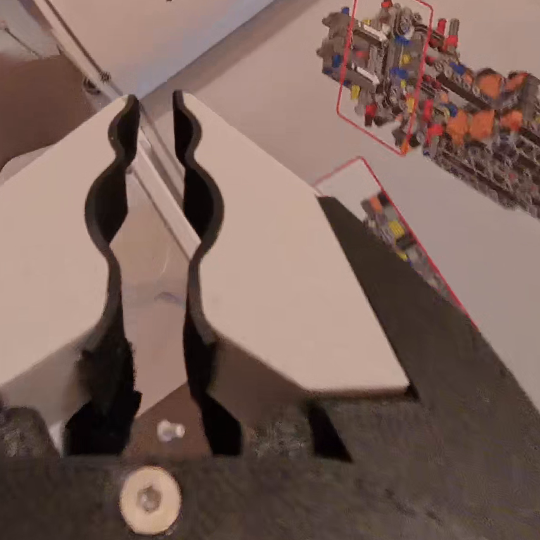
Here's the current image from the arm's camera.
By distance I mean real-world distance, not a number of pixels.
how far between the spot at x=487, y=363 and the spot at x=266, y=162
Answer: 50 mm
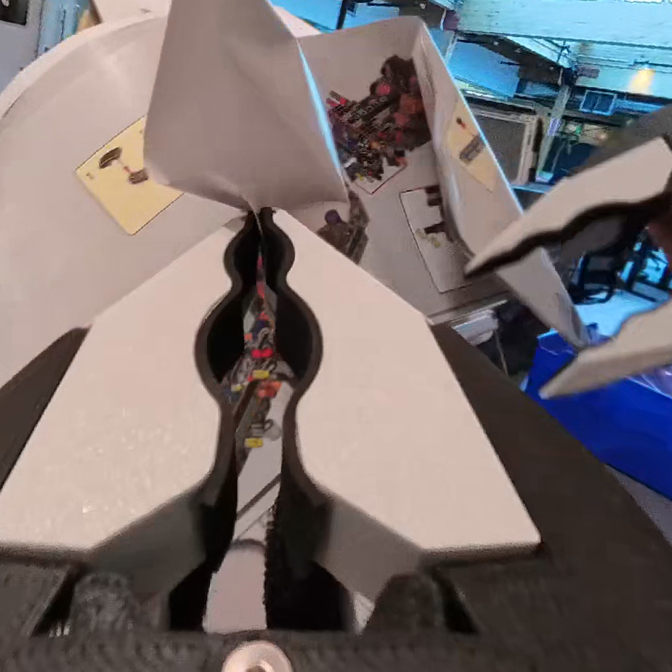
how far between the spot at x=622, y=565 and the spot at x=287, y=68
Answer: 105 mm
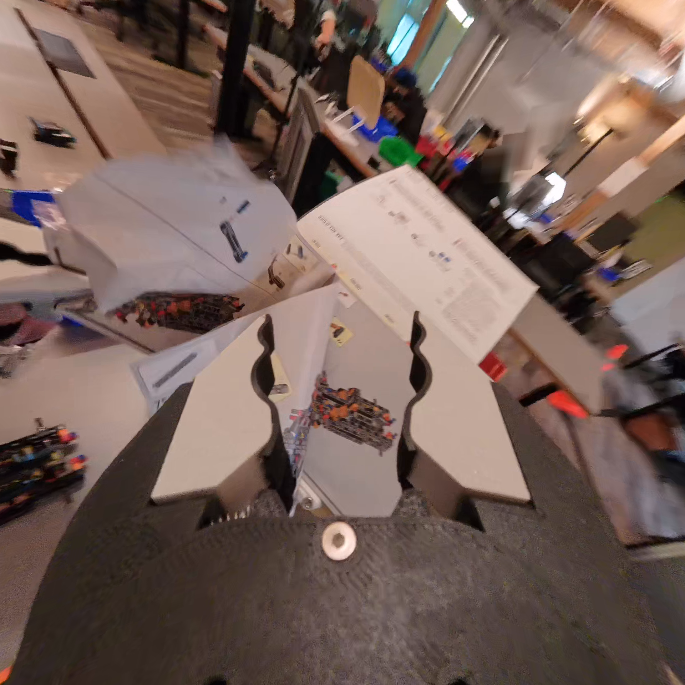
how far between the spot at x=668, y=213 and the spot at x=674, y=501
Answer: 4945 mm
